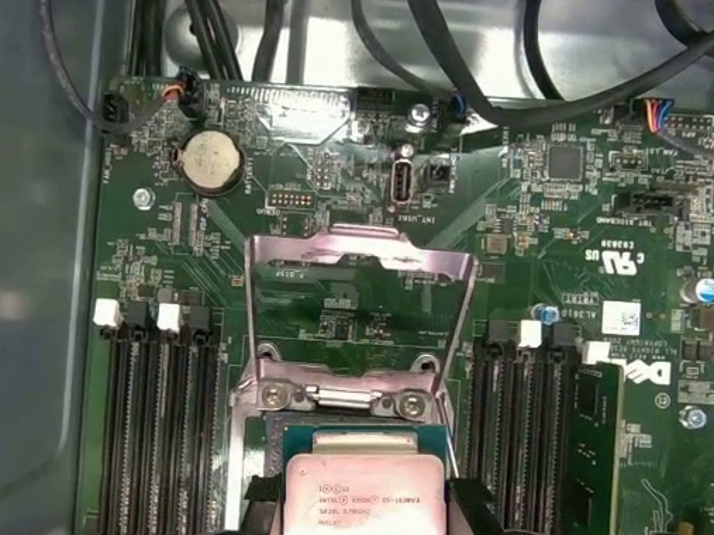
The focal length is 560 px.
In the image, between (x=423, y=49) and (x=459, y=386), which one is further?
(x=423, y=49)

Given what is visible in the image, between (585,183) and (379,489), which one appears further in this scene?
(585,183)

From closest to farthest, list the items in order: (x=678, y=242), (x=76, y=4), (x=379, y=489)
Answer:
(x=379, y=489) → (x=76, y=4) → (x=678, y=242)

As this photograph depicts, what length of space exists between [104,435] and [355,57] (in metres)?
0.167

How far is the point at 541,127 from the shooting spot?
0.202m

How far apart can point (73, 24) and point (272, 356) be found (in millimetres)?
127

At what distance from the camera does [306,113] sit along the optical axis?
0.657 ft

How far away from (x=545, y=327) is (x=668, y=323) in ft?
0.162

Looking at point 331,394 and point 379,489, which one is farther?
point 331,394

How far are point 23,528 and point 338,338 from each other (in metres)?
0.115

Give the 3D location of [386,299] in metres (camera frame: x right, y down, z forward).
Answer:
(0.010, 0.011, 0.197)

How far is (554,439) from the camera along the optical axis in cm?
19.2

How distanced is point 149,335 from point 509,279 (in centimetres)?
12.6

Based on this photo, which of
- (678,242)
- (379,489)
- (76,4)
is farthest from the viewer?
(678,242)

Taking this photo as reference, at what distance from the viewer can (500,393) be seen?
0.634 ft

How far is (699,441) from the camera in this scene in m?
0.196

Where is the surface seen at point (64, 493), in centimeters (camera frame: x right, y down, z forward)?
(-10.1, 7.8, 18.4)

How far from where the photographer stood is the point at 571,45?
0.716 feet

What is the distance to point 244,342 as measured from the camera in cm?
19.4

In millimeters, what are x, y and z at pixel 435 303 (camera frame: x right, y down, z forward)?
(28, 13, 197)

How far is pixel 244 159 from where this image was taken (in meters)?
0.198

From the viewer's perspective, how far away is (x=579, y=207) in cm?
20.1

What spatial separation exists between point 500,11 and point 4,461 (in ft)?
0.750
